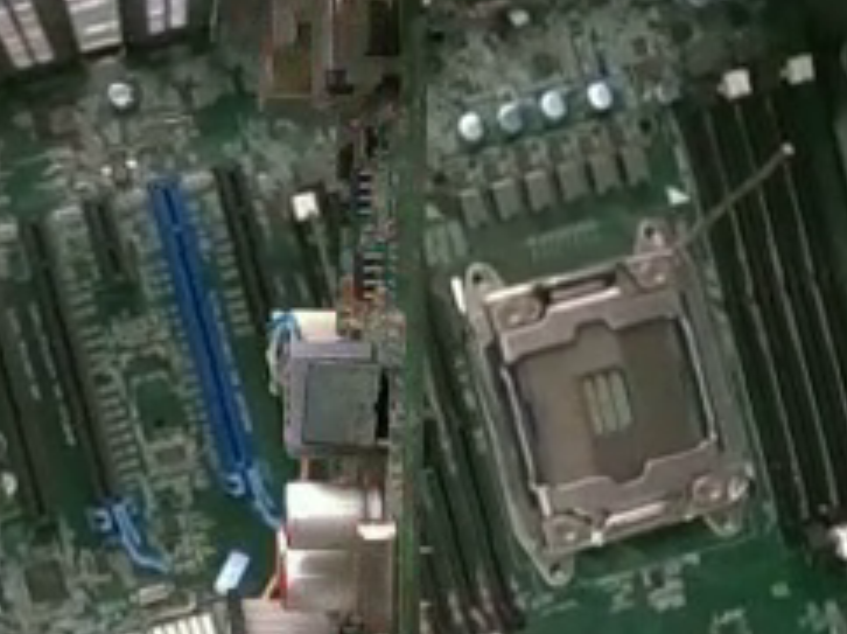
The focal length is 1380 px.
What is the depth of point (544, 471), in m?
0.426
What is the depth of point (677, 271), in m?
0.426
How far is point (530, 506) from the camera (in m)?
0.427
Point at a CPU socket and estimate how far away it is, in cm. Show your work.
Location: (617, 436)
Edges: (575, 270), (640, 532)
Size in pixels = √((640 - 575)² + (532 - 270)²) = 270 px
Actual size ≈ 8.4 cm
Depth = focal length × actual size / size in pixels = 1380 × 8.4 / 270 = 42.9 cm
